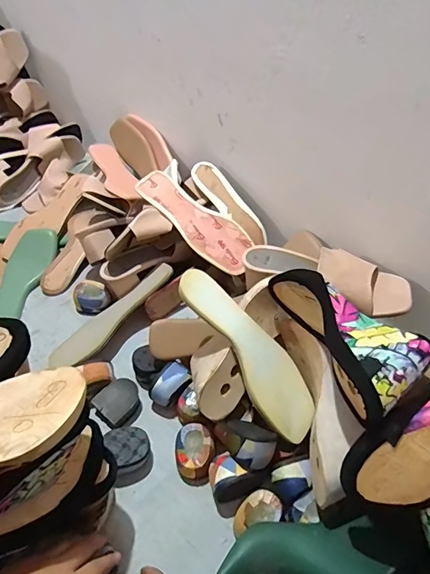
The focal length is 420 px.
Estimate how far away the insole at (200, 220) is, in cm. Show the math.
Endpoints: (137, 183), (242, 257)
Physical size ≈ 21.5 cm
Size in the image = √((242 − 137)² + (257 − 183)²) = 128 px
Depth = focal length × physical size ÷ size in the image = 420 × 21.5 ÷ 128 = 70.5 cm
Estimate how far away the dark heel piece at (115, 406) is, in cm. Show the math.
Endpoints: (98, 417), (137, 385)
Physical size ≈ 7.1 cm
Size in the image = √((137 − 98)² + (417 − 385)²) = 50 px
Depth = focal length × physical size ÷ size in the image = 420 × 7.1 ÷ 50 = 59.6 cm
